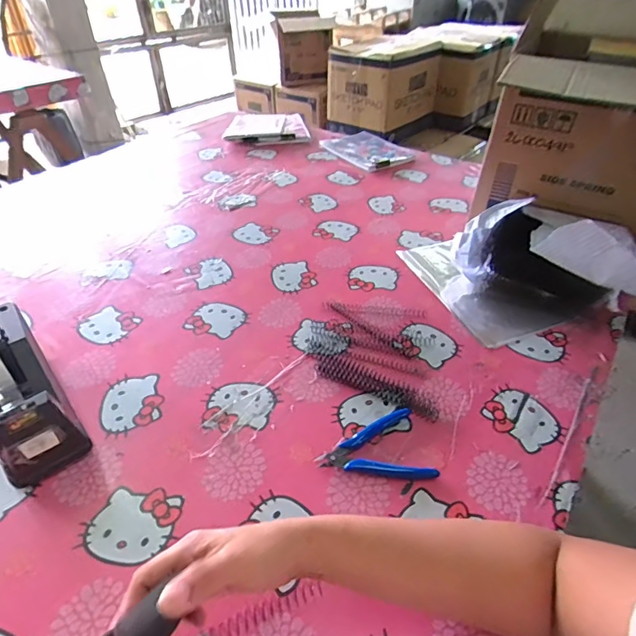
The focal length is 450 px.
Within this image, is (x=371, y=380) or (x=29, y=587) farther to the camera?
(x=371, y=380)

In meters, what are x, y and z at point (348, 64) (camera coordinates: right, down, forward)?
(0.132, -1.112, 1.958)

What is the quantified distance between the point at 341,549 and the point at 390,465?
0.150 metres

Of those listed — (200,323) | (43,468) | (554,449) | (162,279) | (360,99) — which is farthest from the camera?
(360,99)

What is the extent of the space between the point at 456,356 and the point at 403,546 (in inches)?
12.39

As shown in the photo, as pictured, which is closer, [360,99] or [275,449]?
[275,449]

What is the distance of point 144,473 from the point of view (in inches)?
18.49

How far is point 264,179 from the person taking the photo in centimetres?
104.3

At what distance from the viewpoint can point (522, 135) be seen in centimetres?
68.1

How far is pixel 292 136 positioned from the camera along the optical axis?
1215mm

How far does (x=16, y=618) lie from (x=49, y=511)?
0.091m

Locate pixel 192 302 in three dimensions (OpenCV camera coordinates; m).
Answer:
(-0.194, -0.024, 0.690)

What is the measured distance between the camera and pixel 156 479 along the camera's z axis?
46.5 cm

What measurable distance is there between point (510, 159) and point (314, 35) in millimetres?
1713

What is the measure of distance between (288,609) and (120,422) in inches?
10.97

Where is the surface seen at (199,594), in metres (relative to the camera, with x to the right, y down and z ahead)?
(-0.069, 0.161, 0.261)

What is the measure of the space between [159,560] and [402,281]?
0.542 meters

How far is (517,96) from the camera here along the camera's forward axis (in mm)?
635

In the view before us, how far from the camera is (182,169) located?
111.4cm

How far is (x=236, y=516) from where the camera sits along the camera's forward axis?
17.23 inches

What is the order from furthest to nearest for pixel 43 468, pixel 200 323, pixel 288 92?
pixel 288 92 → pixel 200 323 → pixel 43 468

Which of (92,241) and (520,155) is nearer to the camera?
(520,155)

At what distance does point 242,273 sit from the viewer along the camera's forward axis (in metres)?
0.751
